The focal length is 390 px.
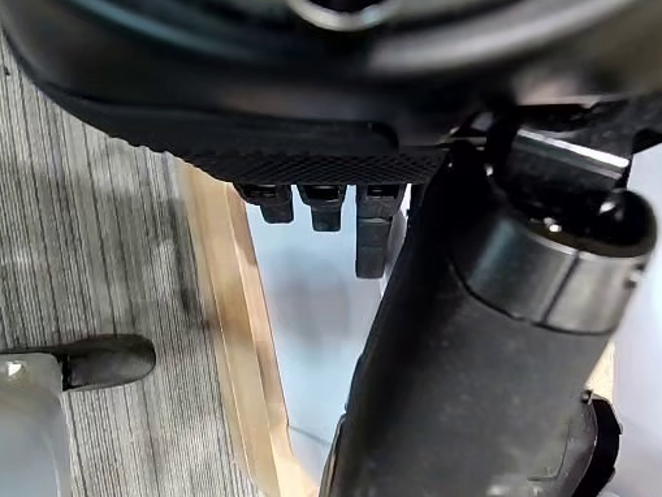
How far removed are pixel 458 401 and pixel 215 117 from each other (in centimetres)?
6.3

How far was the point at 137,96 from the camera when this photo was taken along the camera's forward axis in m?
0.055

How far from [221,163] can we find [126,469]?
0.622 metres

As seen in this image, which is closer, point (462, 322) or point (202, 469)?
point (462, 322)

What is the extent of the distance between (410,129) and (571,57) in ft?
0.073

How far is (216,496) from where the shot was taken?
0.629m

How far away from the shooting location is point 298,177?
0.347 feet

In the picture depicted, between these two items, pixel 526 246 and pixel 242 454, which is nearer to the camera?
pixel 526 246

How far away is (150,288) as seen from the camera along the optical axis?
0.583 meters

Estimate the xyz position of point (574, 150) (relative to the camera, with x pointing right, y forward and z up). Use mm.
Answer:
(37, 57, 15)

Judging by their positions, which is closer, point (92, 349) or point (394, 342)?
point (394, 342)

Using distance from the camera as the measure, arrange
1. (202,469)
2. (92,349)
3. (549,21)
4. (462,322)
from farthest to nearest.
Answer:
(202,469)
(92,349)
(462,322)
(549,21)

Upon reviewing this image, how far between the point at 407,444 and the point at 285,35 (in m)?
0.075

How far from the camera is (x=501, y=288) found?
0.060 meters

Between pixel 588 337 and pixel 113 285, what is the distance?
0.603 meters

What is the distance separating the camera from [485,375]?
67 millimetres

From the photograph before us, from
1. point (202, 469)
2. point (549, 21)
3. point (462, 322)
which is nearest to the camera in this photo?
point (549, 21)

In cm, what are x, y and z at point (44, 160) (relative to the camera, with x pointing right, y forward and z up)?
(-36.2, 52.8, 11.1)

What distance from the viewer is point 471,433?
0.240ft

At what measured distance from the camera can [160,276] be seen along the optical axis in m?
0.591

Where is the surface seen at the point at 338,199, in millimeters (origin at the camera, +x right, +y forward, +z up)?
(3, 154, 19)

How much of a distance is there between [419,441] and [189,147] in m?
0.070

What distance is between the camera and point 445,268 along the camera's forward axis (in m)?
0.065
